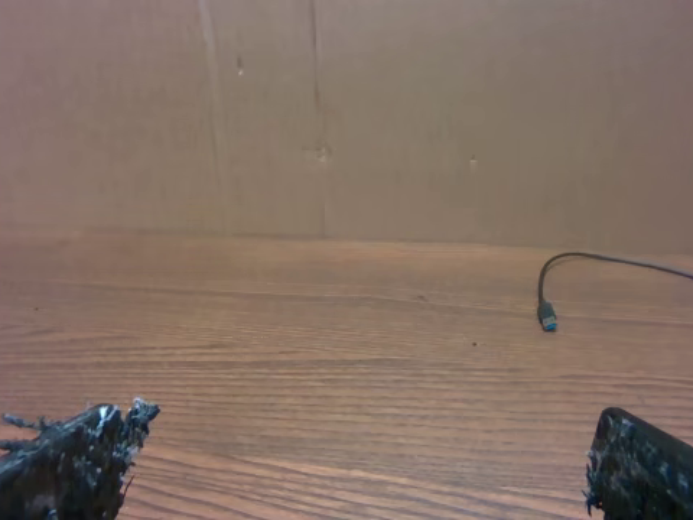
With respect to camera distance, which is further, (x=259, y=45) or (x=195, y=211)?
(x=195, y=211)

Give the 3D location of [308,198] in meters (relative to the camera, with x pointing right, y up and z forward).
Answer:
(-0.052, 0.084, 0.644)

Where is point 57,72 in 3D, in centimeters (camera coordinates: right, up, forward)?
(-39.3, 25.4, 64.8)

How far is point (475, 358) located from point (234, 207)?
41.5cm

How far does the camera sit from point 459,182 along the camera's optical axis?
0.589 meters

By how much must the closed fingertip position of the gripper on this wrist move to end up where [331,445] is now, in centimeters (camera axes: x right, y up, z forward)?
(-1.4, -9.5, 23.2)

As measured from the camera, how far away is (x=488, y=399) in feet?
1.172

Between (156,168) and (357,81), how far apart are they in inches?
12.34

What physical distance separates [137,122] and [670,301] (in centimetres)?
68.7

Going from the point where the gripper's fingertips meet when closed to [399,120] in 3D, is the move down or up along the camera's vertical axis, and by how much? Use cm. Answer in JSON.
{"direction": "up", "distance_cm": 20.6}

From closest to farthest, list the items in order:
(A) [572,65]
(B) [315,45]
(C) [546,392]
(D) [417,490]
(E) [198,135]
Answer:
(D) [417,490] → (C) [546,392] → (A) [572,65] → (B) [315,45] → (E) [198,135]

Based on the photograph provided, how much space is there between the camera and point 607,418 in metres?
0.090

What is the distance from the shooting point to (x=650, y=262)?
54.6 cm

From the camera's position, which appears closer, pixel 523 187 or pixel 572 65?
pixel 572 65

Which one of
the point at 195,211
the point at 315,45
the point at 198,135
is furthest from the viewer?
the point at 195,211

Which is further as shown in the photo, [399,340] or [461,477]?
[399,340]

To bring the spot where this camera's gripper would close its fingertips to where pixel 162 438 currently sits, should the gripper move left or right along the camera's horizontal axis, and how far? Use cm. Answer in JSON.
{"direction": "left", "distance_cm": 13.6}

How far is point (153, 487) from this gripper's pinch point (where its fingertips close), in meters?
0.270

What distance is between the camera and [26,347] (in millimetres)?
456

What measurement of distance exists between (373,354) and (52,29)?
0.599m

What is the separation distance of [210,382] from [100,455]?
32.5 centimetres

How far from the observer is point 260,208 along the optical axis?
665 millimetres

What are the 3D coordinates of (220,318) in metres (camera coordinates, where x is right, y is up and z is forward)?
(-0.128, -0.060, 0.484)

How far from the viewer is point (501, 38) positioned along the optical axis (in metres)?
0.514

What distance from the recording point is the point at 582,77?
0.510 metres

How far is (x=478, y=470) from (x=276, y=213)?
0.453 m

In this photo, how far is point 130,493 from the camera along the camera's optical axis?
30.3 cm
